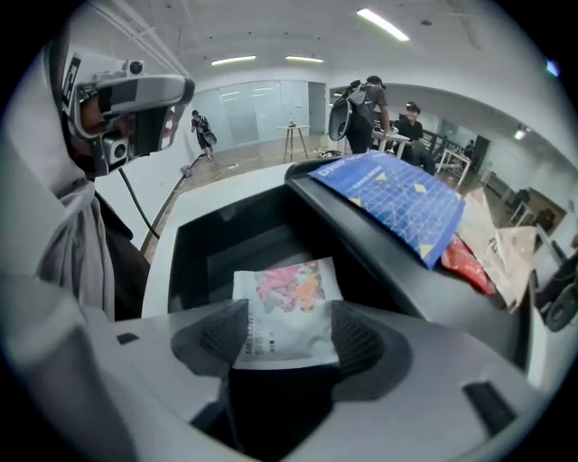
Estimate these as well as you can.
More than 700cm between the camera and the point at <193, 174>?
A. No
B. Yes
A
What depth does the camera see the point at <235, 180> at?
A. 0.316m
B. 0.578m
A
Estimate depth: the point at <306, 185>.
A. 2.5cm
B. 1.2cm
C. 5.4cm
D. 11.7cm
D
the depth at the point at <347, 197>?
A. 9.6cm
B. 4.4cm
A
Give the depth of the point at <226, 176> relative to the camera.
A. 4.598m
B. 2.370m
B
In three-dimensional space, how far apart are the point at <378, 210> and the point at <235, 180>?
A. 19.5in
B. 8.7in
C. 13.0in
C
